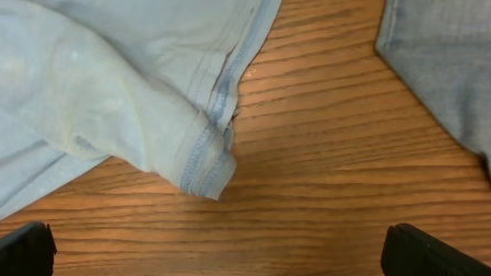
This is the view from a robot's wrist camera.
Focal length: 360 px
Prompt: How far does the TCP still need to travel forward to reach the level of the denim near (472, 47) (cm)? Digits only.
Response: 17.5

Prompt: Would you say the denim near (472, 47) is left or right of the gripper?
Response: right

